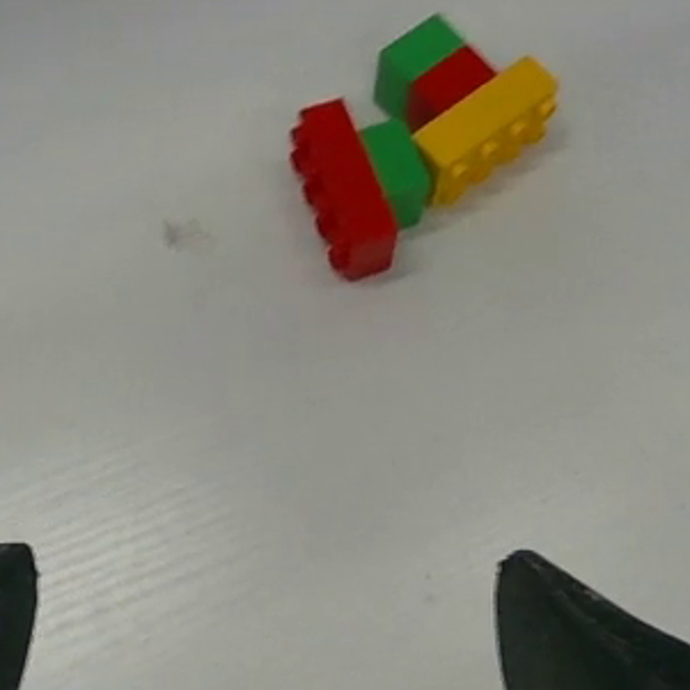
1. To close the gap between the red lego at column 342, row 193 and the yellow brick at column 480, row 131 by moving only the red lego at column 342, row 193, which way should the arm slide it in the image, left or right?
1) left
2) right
2
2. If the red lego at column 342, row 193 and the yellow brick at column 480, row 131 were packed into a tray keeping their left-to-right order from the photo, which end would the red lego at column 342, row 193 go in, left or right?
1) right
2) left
2
